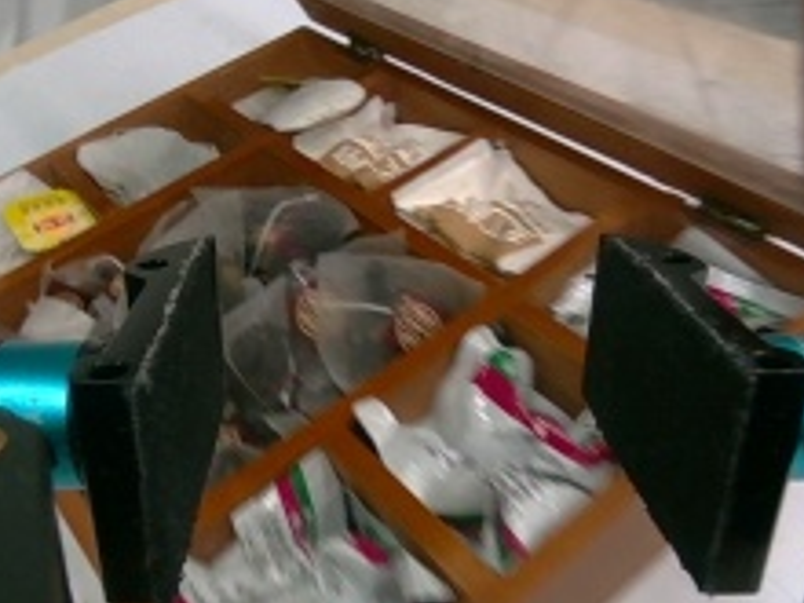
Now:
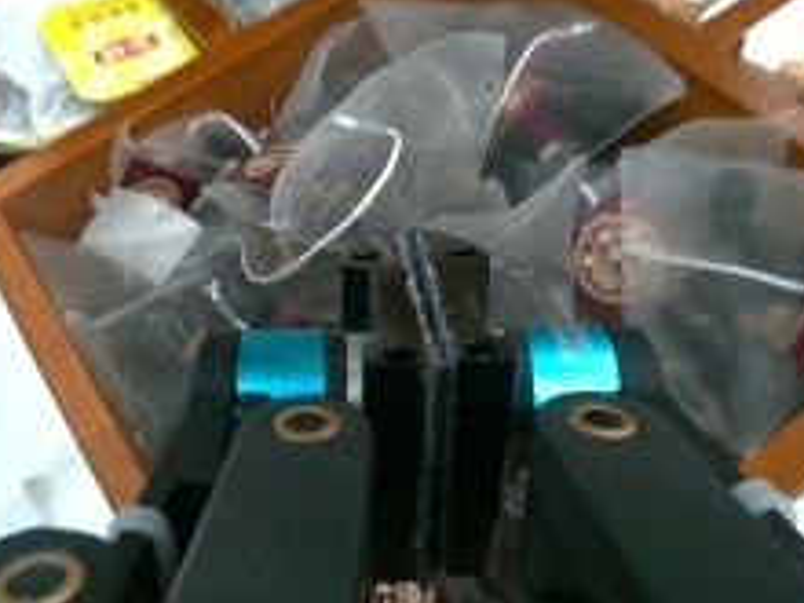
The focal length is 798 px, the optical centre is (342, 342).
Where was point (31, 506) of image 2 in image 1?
out of view
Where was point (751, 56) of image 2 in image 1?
[399, 206]
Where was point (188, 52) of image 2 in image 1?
[91, 223]
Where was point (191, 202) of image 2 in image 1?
[89, 306]
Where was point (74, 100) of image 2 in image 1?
[20, 252]
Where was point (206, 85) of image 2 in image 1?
[100, 239]
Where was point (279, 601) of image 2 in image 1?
on the gripper
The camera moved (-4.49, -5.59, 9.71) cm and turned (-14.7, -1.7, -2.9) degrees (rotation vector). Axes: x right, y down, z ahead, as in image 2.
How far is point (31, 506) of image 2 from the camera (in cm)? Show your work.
Same point in image 1: out of view, so can't triangulate
Depth ≈ 17.9 cm
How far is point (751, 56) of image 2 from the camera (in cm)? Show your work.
Same point in image 1: (399, 206)
Lens distortion: small
Without the rotation = (399, 206) rotated by (14.7, 1.7, 2.9) degrees = (442, -16)
Disparity in x = 442 - 751 = -309 px
Pixels from centre = 442 - 342 = 100 px
Depth = (focal length × move right - pixels from centre × move ahead) / disparity = (798 × (-4.49) - 100 × 9.71) / (-309) = (-3583.02 - 971) / (-309) = -4554.02 / (-309) = 14.7 cm
